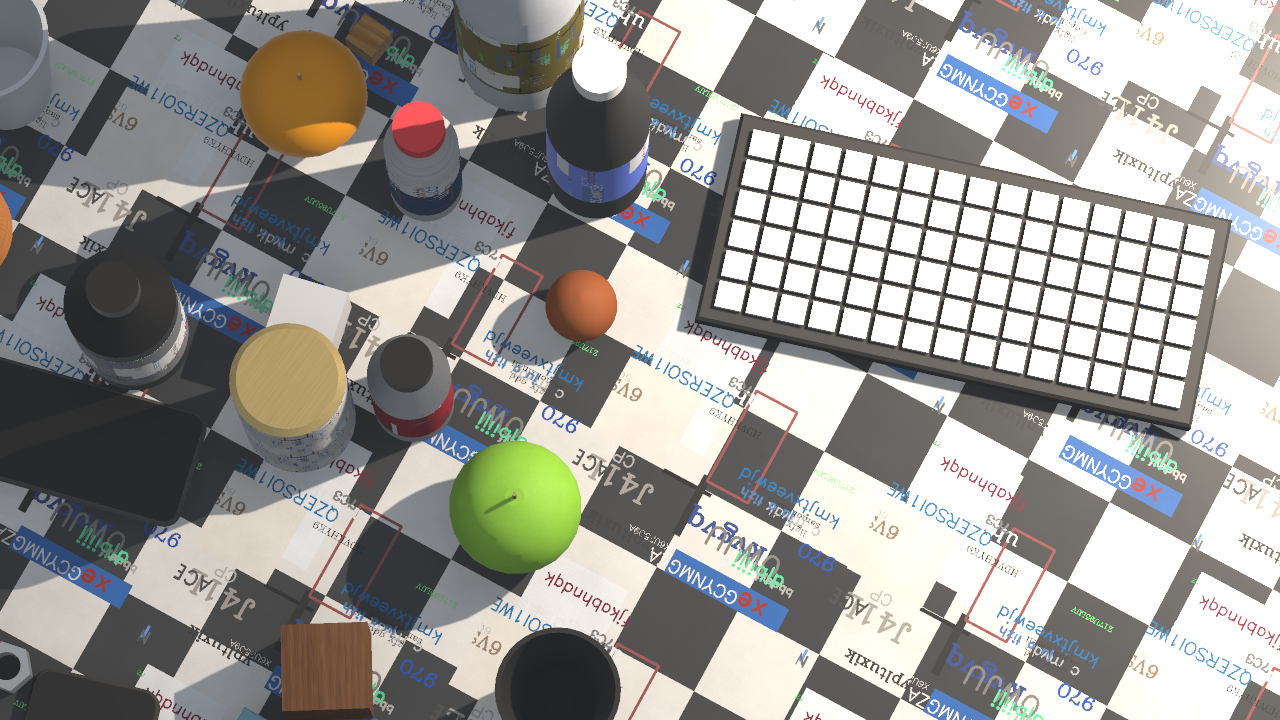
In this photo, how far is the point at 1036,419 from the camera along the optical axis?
8.229ft

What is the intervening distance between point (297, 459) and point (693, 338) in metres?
0.25

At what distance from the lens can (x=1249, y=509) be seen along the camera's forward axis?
2500mm

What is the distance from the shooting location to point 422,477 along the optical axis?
98.23 inches

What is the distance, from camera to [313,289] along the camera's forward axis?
97.48 inches

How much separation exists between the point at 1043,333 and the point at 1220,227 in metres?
0.13

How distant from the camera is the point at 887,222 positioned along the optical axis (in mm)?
2513

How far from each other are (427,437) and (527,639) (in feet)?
0.53

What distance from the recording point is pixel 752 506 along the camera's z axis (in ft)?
8.19

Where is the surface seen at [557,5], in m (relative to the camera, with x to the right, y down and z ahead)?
(-0.046, -0.198, 2.356)

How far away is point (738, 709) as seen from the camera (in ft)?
8.11

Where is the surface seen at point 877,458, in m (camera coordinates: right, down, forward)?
(0.141, 0.058, 2.502)

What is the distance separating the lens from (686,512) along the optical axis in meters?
2.49

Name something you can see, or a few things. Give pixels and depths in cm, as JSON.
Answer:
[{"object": "cube", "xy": [369, 39], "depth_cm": 252.8}, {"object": "bottle", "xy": [127, 318], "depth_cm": 239.0}]

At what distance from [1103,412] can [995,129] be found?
0.606 feet
